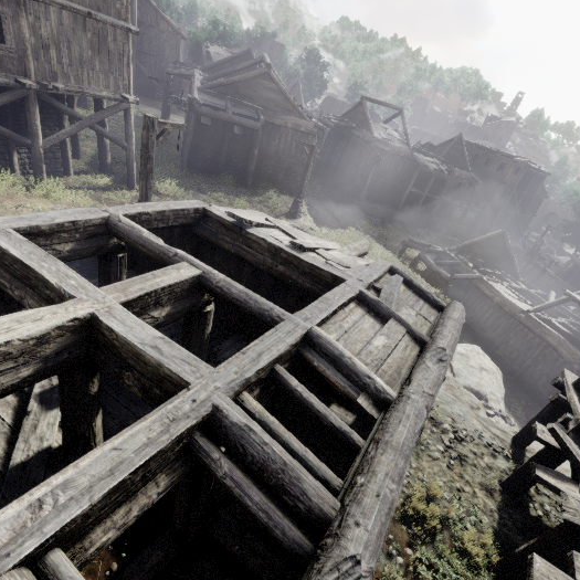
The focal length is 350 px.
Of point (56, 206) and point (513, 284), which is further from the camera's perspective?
point (513, 284)

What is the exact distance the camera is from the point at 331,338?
5.77 m

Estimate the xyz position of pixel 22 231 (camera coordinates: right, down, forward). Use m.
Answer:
(-4.30, -0.92, 6.02)

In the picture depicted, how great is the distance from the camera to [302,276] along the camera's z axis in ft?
27.0

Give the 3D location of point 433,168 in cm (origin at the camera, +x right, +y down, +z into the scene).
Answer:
(1583, -1319, 3903)

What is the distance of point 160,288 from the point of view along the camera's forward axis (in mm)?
5587

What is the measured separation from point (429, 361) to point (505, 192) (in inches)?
1860

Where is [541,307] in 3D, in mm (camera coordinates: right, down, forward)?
(16968, 1220, 22906)

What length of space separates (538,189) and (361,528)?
5471cm

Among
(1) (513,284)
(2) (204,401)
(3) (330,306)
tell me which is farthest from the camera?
(1) (513,284)

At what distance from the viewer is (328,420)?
15.5 feet

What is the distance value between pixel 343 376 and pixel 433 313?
13.7 feet

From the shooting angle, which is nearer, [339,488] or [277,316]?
[339,488]

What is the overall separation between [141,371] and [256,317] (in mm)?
2009

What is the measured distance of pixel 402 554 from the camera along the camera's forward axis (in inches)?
254

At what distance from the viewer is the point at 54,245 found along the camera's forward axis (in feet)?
21.6

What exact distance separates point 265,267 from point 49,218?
4.25m

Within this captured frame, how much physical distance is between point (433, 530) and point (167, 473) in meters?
6.30

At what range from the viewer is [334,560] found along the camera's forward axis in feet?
9.46

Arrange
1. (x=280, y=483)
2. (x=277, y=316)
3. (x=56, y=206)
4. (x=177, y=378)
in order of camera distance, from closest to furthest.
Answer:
1. (x=280, y=483)
2. (x=177, y=378)
3. (x=277, y=316)
4. (x=56, y=206)

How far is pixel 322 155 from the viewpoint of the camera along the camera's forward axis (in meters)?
40.4

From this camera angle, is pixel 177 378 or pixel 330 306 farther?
pixel 330 306

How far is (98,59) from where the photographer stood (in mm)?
16828
